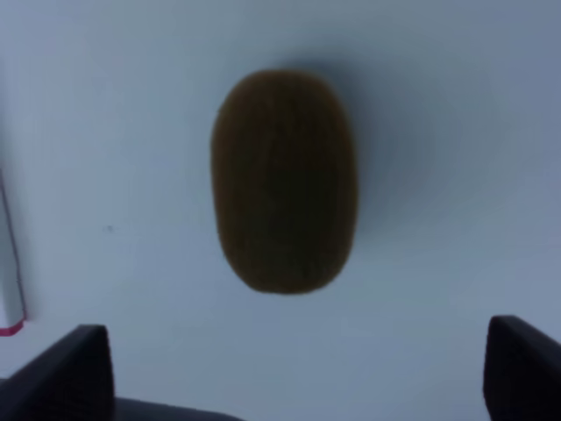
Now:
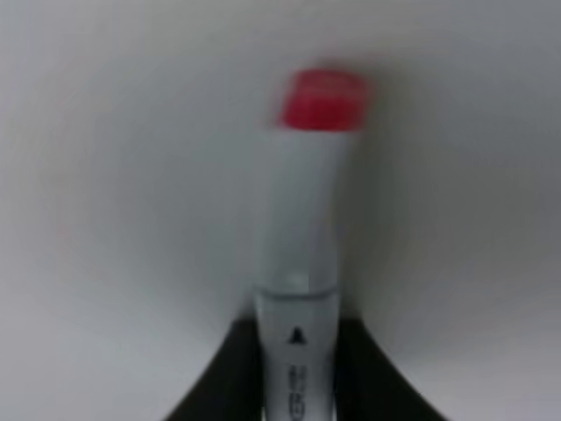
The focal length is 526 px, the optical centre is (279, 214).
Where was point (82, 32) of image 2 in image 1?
out of view
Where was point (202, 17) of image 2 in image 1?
out of view
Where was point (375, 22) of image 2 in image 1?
out of view
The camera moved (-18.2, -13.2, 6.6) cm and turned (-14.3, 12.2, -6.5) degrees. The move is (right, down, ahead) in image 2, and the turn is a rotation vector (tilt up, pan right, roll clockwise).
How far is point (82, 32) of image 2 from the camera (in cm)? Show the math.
Same point in image 1: out of view, so can't triangulate
Estimated depth: about 9.1 cm
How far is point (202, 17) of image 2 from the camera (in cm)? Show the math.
Same point in image 1: out of view, so can't triangulate
Estimated depth: about 8.9 cm
